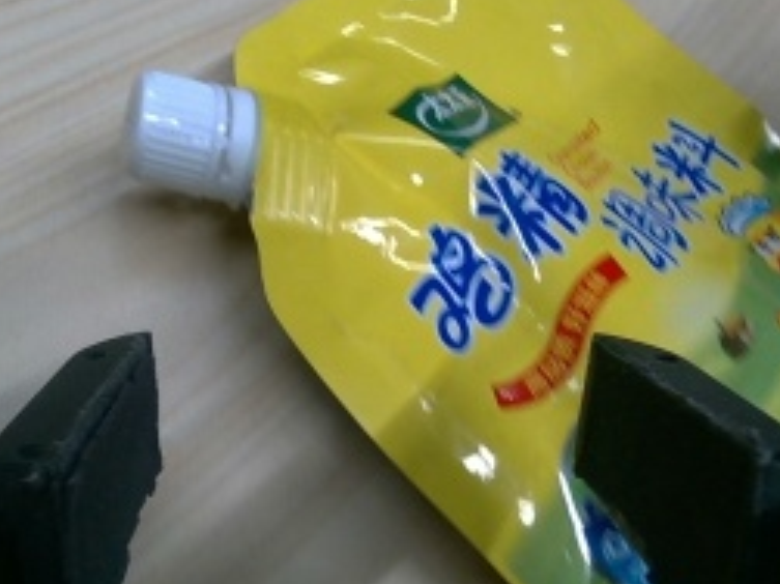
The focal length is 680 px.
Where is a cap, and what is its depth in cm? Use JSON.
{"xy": [194, 119], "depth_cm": 12.8}
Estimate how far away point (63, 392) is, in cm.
7.9
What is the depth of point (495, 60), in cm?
16.3
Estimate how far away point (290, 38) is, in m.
0.152
